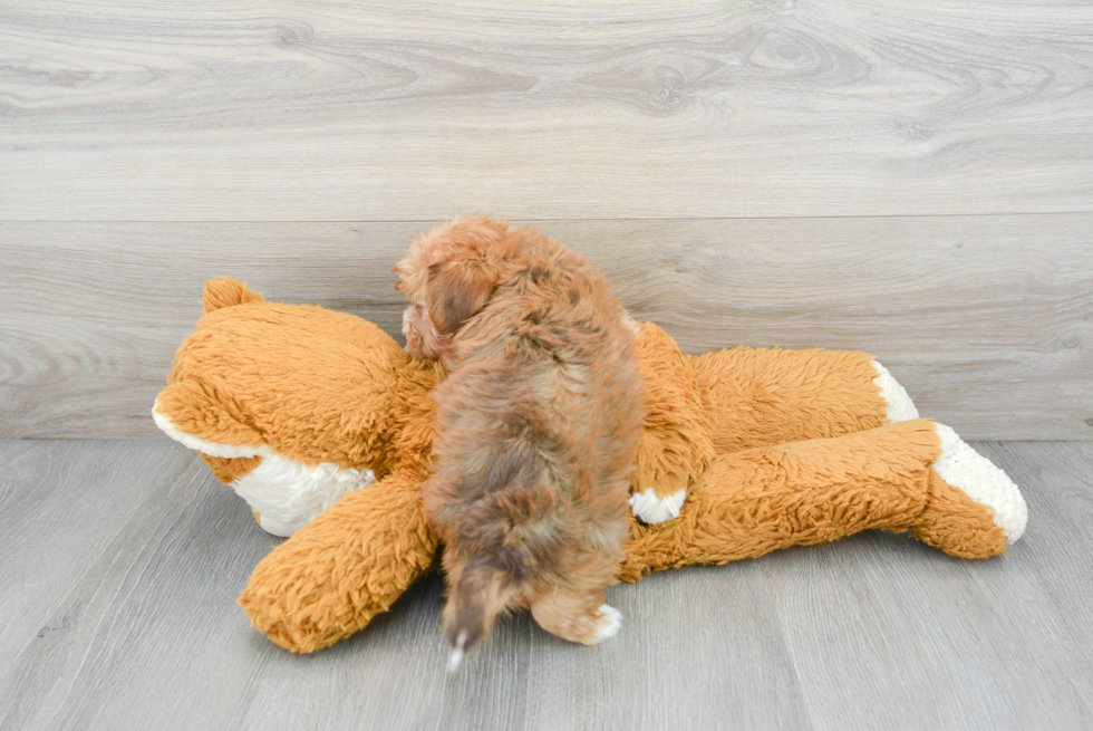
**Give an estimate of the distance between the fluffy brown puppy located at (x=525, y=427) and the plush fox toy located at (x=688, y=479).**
Somewhere around 166 millimeters.

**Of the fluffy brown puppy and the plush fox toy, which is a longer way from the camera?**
That's the plush fox toy.

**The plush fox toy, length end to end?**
I'd put the plush fox toy at 651 millimeters.

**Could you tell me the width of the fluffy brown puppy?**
I'd estimate 139 millimeters.

